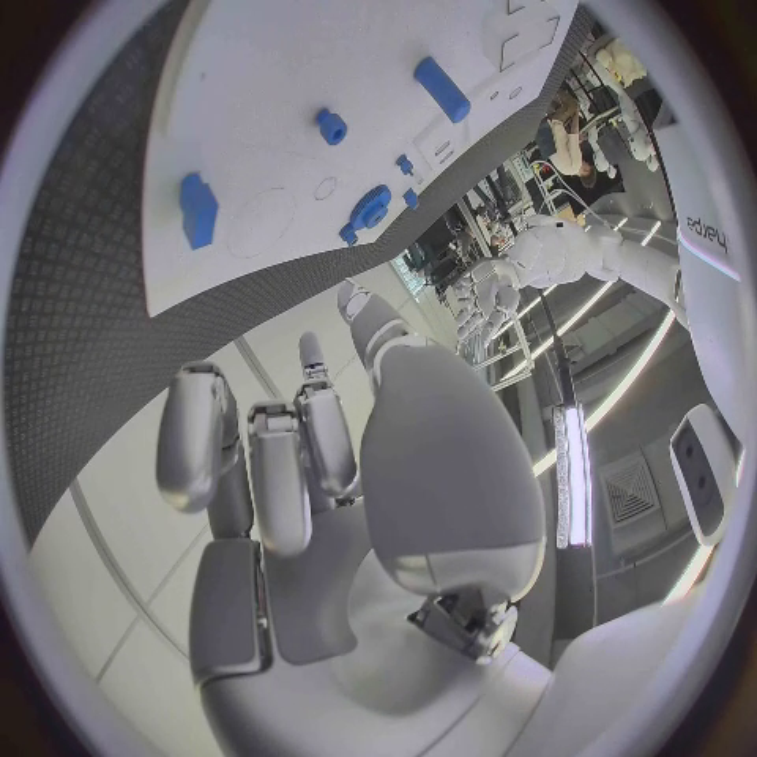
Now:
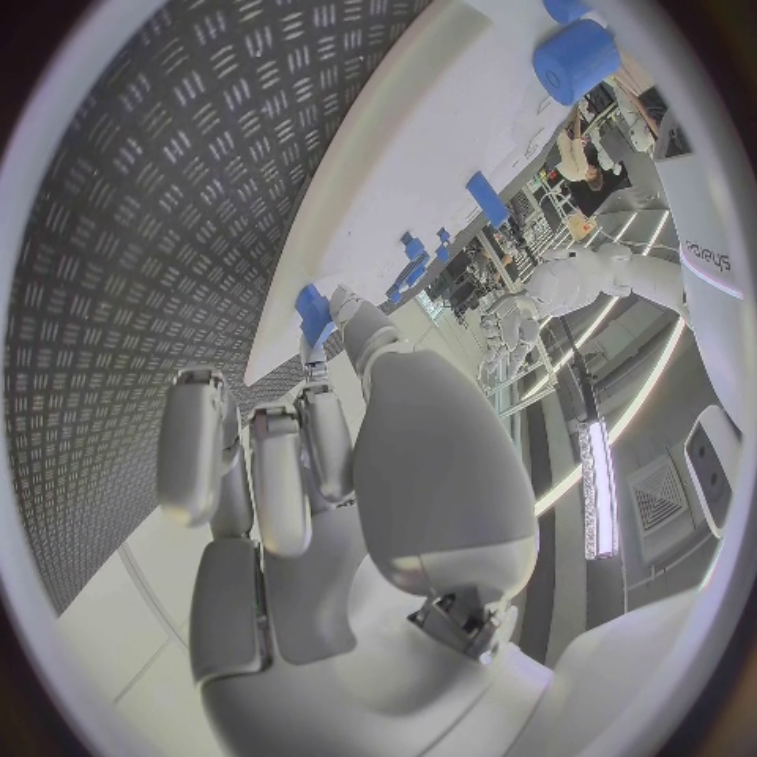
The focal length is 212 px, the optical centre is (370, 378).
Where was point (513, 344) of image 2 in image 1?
[488, 311]
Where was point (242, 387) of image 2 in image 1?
[153, 321]
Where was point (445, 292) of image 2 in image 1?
[426, 267]
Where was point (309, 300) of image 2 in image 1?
[194, 193]
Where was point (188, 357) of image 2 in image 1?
[68, 267]
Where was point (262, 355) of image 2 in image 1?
[162, 277]
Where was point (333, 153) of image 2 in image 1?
out of view
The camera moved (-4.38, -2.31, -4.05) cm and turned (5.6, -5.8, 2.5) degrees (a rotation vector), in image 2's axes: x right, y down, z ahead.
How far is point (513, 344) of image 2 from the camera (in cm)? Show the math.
In image 1: (488, 311)
Lens distortion: too large to triangulate
Depth ≈ 38.3 cm
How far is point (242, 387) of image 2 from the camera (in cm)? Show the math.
In image 1: (153, 321)
Lens distortion: too large to triangulate
Depth ≈ 17.3 cm
